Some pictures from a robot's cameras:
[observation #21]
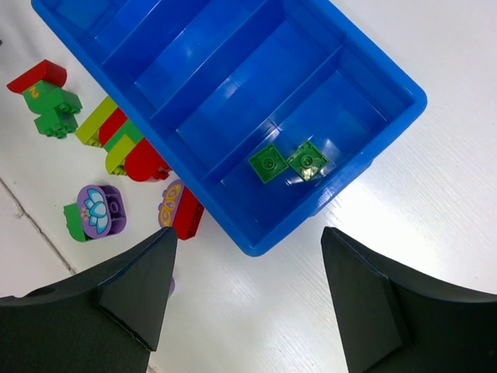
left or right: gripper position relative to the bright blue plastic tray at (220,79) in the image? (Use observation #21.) right
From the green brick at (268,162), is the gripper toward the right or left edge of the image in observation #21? left
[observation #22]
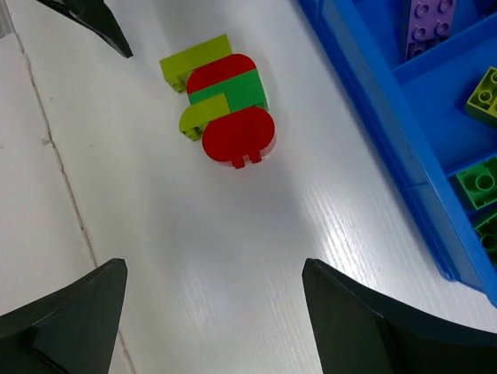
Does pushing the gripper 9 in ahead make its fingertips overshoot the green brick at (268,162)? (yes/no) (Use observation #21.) yes
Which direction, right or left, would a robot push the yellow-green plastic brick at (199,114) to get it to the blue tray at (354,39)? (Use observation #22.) right
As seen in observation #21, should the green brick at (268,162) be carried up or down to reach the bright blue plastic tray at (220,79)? up
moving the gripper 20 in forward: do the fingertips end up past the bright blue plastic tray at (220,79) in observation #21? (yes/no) yes
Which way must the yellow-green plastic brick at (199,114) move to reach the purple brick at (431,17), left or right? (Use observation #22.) right
